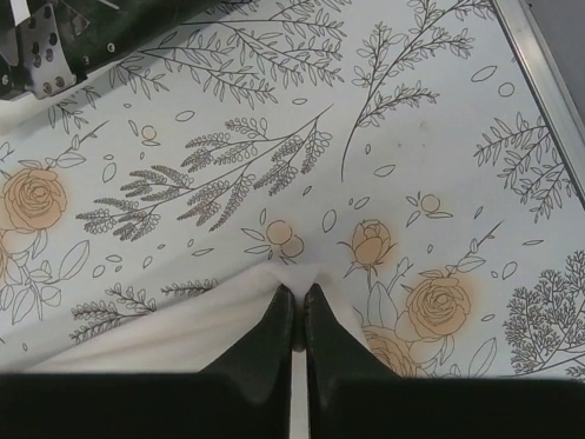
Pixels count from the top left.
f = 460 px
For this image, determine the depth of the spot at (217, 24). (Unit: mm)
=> 189 millimeters
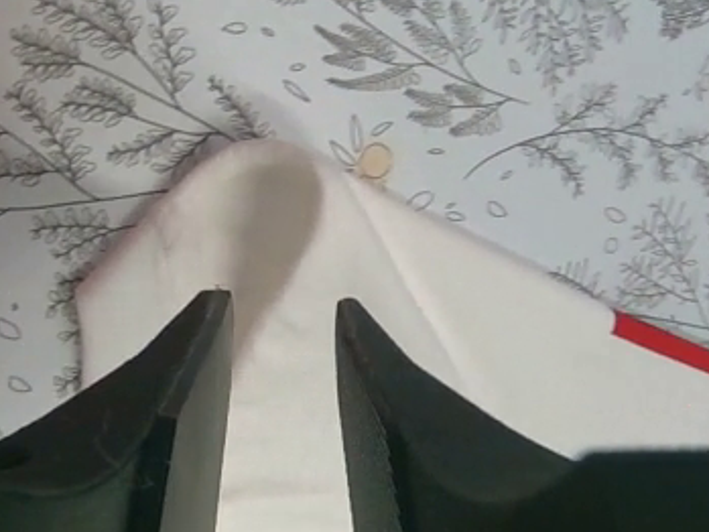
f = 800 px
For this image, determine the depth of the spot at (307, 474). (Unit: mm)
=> 247 millimeters
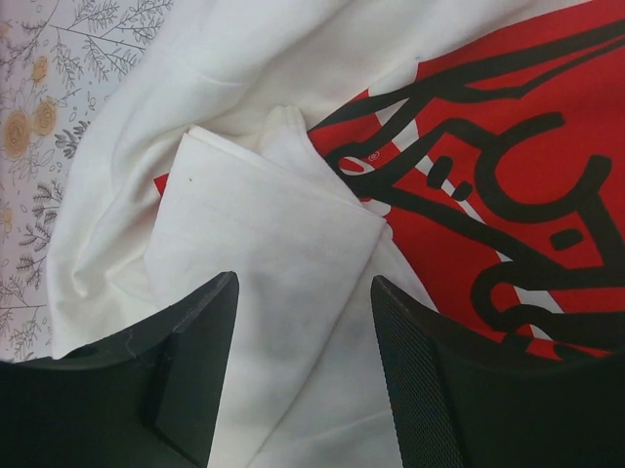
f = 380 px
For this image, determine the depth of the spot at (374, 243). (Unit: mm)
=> 160 millimeters
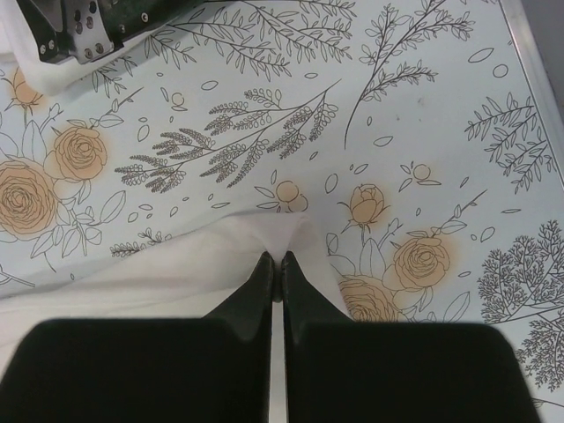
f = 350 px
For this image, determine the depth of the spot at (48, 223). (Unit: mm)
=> 176 millimeters
